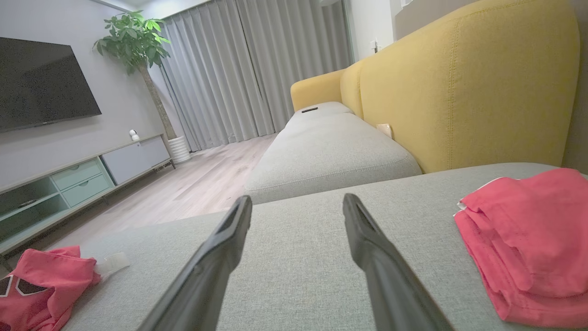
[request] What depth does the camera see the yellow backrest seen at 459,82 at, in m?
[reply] Roughly 0.494 meters from the viewpoint.
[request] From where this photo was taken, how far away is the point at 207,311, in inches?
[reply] Approximately 2.5 inches.
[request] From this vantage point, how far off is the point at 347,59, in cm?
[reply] Estimated at 337.2 centimeters.
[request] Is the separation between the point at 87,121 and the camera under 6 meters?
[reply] Yes
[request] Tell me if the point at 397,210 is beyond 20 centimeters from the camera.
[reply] Yes
